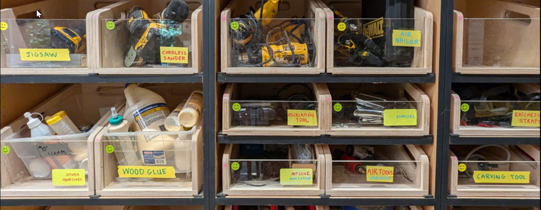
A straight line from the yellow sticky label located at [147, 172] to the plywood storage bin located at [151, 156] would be 0.05 m long.
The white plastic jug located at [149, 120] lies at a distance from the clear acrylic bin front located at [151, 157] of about 0.13 m.
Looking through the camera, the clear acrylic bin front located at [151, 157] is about 1.60 m away.
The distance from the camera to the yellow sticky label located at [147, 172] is 1.59 m.
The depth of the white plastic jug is 1.66 m.
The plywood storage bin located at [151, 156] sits 1.60 m from the camera.
